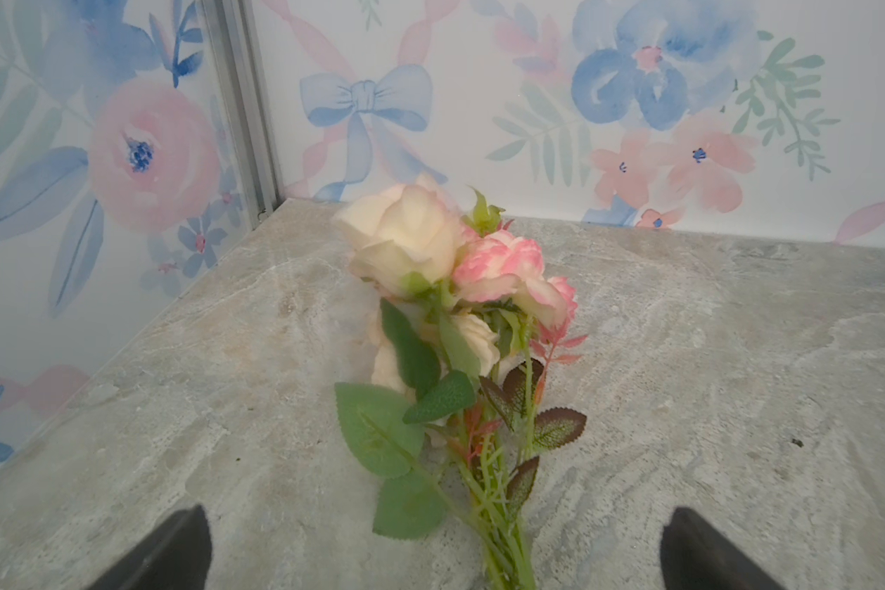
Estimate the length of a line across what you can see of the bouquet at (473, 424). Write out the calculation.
Physical size ~ 11.8 cm
Edges: (340, 426), (585, 424)
Size in pixels = sqrt((585 - 340)**2 + (426 - 424)**2) = 245 px
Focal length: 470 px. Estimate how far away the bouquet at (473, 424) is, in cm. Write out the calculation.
Distance from the camera = focal length * physical size / size in pixels = 470 * 11.8 / 245 = 22.6 cm
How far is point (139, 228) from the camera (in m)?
0.387
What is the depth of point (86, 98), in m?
0.337
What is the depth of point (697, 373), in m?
0.294
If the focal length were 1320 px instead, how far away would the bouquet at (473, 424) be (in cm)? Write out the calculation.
Distance from the camera = focal length * physical size / size in pixels = 1320 * 11.8 / 245 = 63.6 cm
